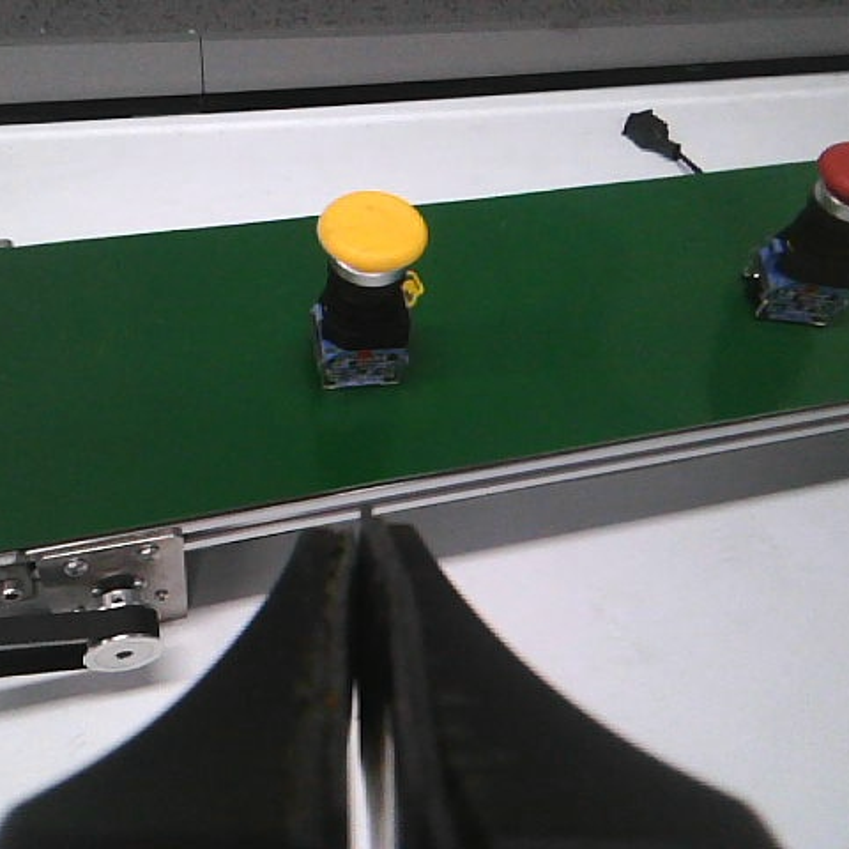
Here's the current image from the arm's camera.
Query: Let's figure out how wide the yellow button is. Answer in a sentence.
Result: My estimate is 0.037m.
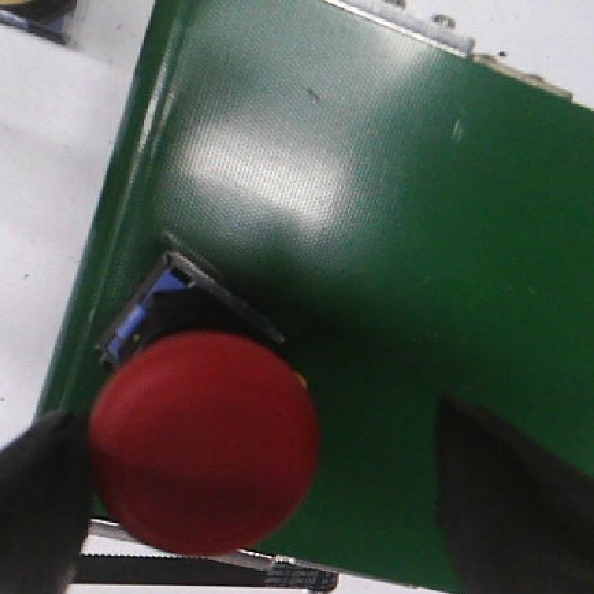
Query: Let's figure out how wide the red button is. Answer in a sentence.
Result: My estimate is 0.041m.
